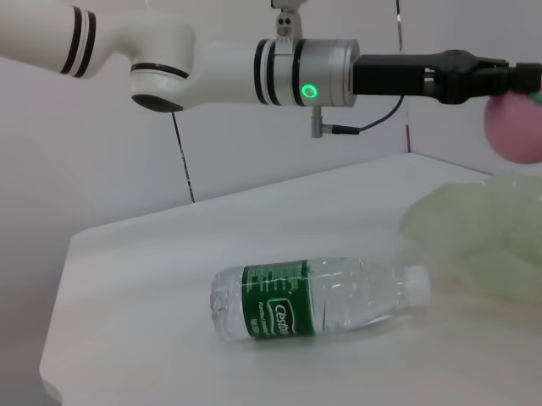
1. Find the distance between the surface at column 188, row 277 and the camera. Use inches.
It's 22.9 inches away.
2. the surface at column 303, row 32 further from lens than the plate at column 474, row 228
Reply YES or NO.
YES.
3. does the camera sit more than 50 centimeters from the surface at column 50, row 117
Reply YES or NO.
YES.
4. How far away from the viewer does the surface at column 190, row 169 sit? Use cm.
Approximately 84.9 centimeters.
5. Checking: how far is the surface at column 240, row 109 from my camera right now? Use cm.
Around 84.2 centimeters.
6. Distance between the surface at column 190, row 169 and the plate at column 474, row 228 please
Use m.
About 0.478 meters apart.
